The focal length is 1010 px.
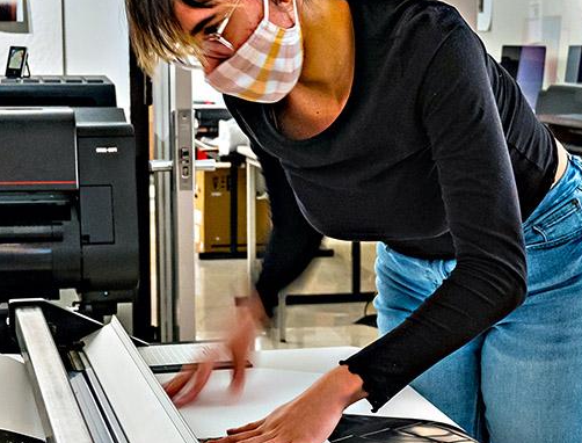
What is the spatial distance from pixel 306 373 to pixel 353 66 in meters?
0.41

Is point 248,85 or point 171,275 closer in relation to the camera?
point 248,85

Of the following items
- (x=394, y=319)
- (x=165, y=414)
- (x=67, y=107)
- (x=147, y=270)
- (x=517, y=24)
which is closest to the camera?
(x=165, y=414)

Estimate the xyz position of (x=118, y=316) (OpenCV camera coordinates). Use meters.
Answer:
(-0.43, 0.23, 2.53)

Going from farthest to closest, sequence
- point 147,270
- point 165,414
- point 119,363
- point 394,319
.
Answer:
point 147,270, point 394,319, point 119,363, point 165,414

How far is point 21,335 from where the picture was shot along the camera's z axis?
125 cm

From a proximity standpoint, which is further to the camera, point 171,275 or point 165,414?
point 171,275

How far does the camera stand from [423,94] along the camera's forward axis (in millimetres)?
1105

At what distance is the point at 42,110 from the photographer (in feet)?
5.79

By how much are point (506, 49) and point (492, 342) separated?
7.09ft

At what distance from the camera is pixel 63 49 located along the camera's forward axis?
261 centimetres

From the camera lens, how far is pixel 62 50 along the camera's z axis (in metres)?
2.61

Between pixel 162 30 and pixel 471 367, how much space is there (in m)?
0.65

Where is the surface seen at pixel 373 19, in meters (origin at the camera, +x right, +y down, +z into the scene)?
(0.10, -0.24, 1.18)

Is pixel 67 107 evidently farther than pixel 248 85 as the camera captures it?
Yes

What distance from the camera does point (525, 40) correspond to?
132 inches

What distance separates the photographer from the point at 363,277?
541cm

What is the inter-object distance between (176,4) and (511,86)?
48cm

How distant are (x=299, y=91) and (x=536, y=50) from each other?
2.29 meters

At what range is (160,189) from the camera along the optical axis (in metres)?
2.74

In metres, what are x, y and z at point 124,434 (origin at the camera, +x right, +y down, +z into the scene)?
(-0.16, 0.20, 0.96)

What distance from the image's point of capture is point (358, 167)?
4.04 ft

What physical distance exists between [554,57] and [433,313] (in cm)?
252
